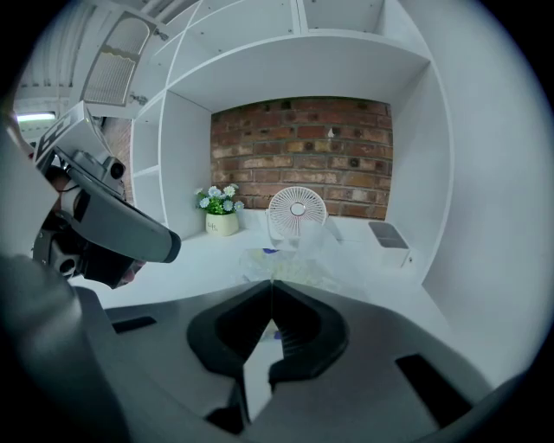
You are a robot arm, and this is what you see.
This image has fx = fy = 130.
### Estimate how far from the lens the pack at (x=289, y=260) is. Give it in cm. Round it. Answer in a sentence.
The distance from the camera to the pack at (x=289, y=260) is 14 centimeters.

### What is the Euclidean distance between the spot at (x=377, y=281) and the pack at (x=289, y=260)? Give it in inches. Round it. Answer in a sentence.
The spot at (x=377, y=281) and the pack at (x=289, y=260) are 11 inches apart.

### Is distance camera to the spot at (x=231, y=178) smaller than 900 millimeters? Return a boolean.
True

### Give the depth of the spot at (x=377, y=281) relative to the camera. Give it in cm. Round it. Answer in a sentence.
The z-distance from the camera to the spot at (x=377, y=281) is 24 centimeters.

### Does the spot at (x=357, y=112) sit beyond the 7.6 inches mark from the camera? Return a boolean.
True

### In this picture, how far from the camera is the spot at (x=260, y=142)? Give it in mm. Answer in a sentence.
The spot at (x=260, y=142) lies at roughly 507 millimeters from the camera.

